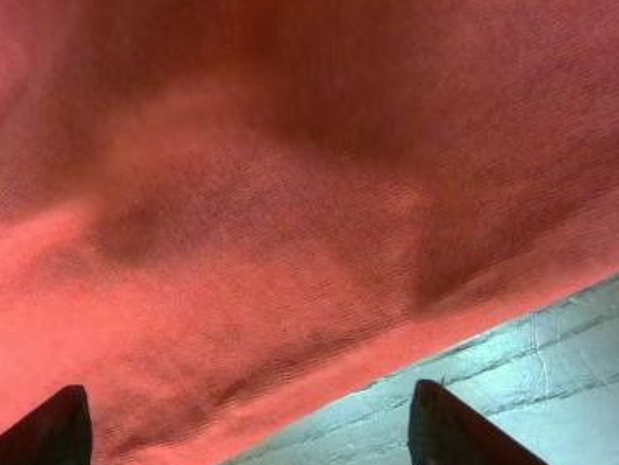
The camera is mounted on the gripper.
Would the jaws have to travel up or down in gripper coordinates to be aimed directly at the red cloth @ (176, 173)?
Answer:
up
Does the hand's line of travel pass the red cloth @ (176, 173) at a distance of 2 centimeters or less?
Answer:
nope
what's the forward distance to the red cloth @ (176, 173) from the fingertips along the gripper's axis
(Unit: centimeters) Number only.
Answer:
4.3
